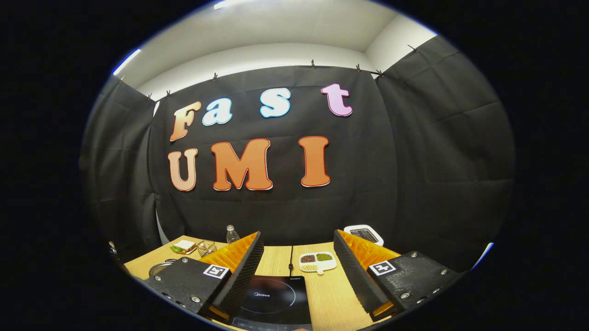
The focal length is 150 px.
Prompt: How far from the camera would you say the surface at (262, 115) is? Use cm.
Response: 85.0

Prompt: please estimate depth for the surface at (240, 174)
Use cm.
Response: 82.3

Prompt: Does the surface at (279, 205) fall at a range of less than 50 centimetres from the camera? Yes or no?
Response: No

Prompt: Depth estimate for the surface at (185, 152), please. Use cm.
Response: 79.2

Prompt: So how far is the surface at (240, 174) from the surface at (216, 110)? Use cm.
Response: 54.4

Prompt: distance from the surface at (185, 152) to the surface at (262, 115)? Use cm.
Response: 60.6

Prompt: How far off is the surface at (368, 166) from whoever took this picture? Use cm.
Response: 82.9

